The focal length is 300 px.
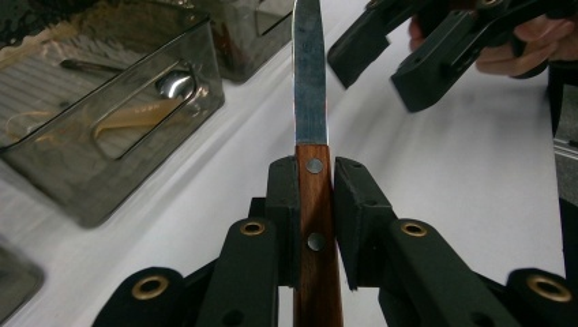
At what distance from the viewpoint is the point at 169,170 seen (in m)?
0.219

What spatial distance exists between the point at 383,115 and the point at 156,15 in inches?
8.20

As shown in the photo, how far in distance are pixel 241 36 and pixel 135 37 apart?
103 mm

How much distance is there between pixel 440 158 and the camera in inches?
8.93

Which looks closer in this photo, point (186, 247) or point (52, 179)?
point (52, 179)

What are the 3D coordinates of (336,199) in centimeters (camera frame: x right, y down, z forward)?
(1.4, 1.1, 9.2)

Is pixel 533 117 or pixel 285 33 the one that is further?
pixel 285 33

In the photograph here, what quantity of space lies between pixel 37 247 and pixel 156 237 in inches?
2.84

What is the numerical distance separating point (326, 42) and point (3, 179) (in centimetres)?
31.5

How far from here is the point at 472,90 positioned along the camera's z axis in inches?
10.97

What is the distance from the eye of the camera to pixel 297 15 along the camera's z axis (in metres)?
0.138

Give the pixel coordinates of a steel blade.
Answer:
[310, 75]

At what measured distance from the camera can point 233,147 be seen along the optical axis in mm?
235

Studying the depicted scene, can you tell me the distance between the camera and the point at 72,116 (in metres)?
0.149

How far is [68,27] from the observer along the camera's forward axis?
1.058ft

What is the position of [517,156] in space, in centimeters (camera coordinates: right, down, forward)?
(17.7, -0.6, 22.8)

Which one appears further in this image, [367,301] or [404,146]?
[404,146]

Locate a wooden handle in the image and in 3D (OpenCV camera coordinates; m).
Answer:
[314, 225], at (0.008, 0.019, 0.090)

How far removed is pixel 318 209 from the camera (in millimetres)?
92
